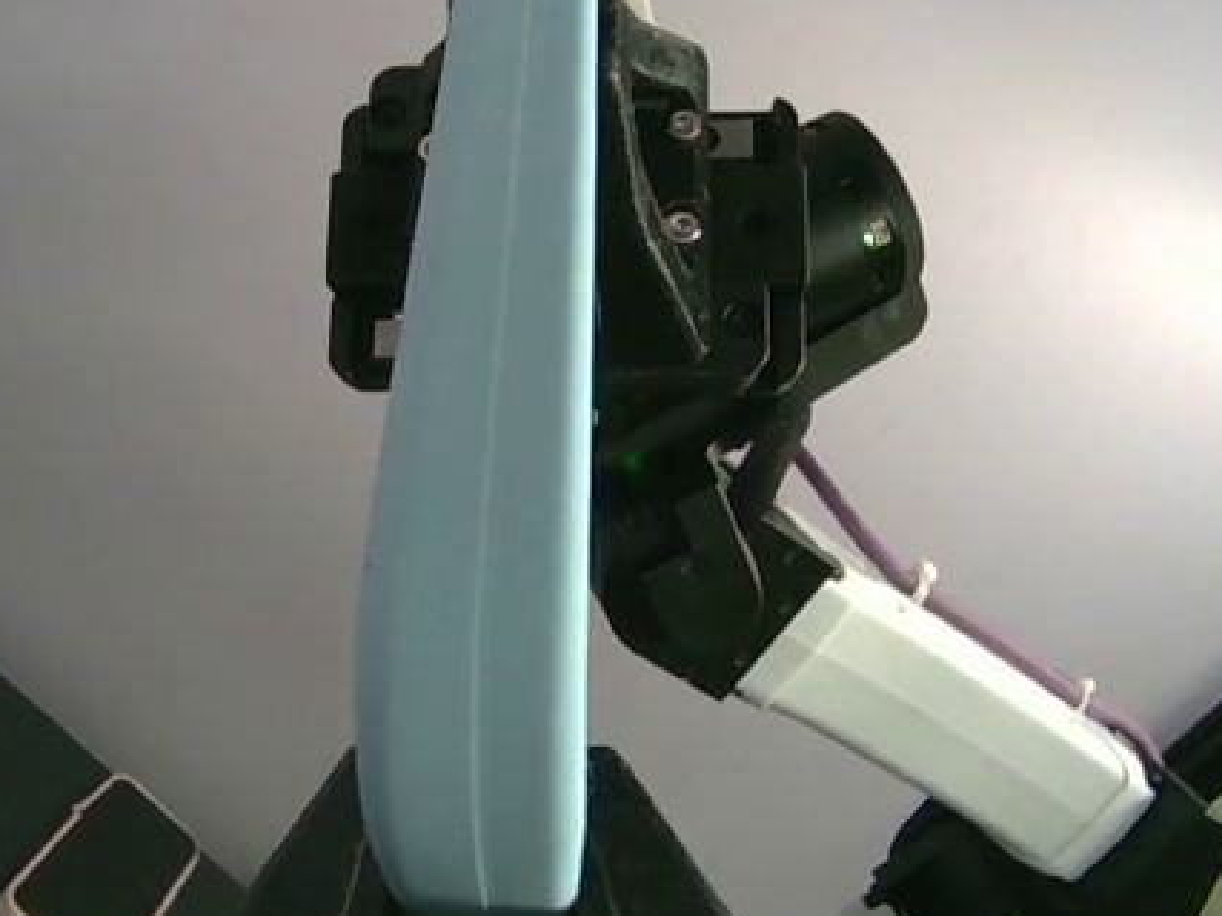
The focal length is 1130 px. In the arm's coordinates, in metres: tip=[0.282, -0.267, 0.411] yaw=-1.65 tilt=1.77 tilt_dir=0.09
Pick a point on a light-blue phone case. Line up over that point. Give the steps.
Light-blue phone case: pixel (482, 433)
Going straight down, the gripper lands: below the picture
Offset right in the picture ≈ -0.023 m
Offset up in the picture ≈ -0.018 m (measured in the arm's xy plane; from this camera angle, the point appears above the landing spot)
Picture right, in the arm's axes = (cos(yaw), sin(yaw)) = (cos(-1.65), sin(-1.65)) = (-0.079, -0.997)
Picture up, in the arm's axes = (-sin(yaw), cos(yaw)) = (0.997, -0.079)
Move = offset right × picture right + offset up × picture up = -0.023 × (-0.079, -0.997) + (-0.018) × (0.997, -0.079) = (-0.016, 0.024) m
Goal = tip + move = (0.282, -0.267) + (-0.016, 0.024) = (0.266, -0.243) m
Distance to move = √((-0.016)² + 0.024²) = 0.029 m
Lined up already (within 0.02 m)? 0.029 ≥ 0.02, so no
